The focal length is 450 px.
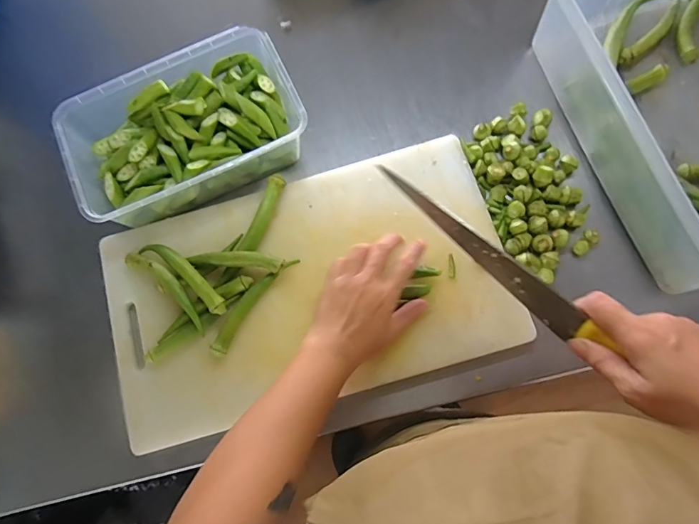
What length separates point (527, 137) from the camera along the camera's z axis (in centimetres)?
55.1

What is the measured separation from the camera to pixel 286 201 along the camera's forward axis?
0.51m

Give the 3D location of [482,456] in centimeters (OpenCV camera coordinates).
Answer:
(7.2, 10.7, 24.5)

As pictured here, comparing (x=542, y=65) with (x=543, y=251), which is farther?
(x=542, y=65)

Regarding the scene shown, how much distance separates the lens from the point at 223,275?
48.3cm

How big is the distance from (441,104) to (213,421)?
0.45m

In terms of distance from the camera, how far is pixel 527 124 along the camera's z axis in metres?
0.55

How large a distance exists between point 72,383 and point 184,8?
55.4cm

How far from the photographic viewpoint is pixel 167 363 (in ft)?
1.50

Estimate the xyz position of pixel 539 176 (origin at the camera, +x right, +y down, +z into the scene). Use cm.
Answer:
(20.9, -9.4, 51.1)

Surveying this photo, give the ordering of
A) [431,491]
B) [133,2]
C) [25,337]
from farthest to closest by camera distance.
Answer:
1. [133,2]
2. [25,337]
3. [431,491]

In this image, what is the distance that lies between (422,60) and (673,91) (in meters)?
0.30

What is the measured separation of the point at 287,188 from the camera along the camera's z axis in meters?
0.51

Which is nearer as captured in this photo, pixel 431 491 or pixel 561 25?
pixel 431 491

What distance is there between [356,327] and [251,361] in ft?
0.42

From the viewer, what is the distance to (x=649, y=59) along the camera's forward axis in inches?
22.53

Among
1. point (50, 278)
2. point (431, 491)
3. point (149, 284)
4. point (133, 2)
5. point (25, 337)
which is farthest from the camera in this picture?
point (133, 2)

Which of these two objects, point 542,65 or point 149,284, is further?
point 542,65

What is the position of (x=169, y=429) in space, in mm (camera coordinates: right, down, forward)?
(-181, 169, 439)

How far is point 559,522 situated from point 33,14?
87.5 centimetres

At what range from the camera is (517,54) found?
0.57 m

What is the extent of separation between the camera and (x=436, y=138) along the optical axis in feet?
1.76

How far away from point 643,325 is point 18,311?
65.6 centimetres
